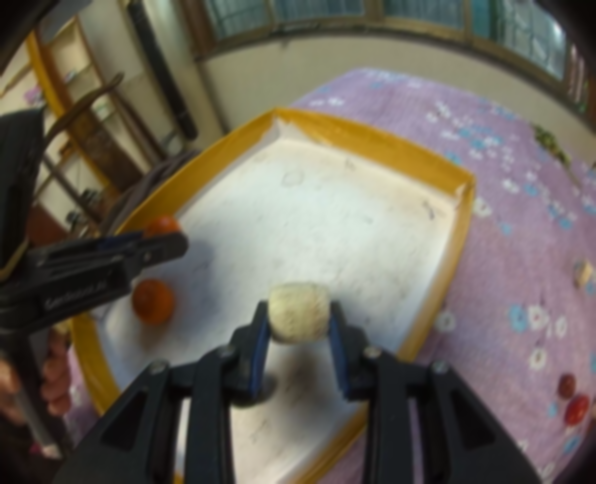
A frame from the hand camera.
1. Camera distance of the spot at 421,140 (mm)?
234 mm
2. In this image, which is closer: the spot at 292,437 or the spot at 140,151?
the spot at 292,437
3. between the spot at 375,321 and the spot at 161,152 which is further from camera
the spot at 161,152
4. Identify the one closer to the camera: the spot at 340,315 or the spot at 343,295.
the spot at 340,315
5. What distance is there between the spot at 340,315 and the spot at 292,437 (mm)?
86 mm
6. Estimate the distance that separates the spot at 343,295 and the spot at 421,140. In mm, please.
227 mm
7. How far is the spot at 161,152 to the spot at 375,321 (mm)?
957 mm
